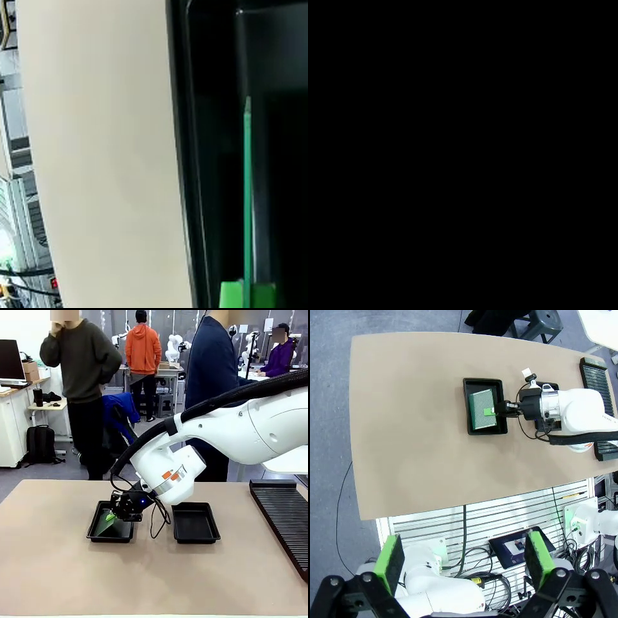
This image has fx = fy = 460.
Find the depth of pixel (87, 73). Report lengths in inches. Approx. 13.3 inches.
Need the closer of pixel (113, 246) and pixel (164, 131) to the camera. Pixel (164, 131).
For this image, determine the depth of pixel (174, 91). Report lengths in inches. Approx. 7.4 inches.
